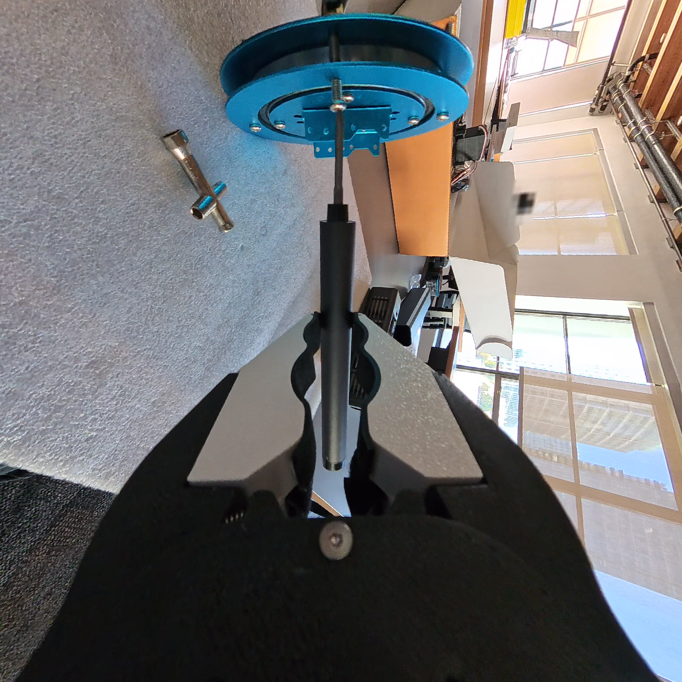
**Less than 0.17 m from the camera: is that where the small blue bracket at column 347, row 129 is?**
yes

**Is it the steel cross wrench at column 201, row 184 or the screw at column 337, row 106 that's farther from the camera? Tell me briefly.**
Looks like the steel cross wrench.

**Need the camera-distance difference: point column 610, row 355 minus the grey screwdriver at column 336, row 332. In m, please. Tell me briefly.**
About 3.42 m further away.

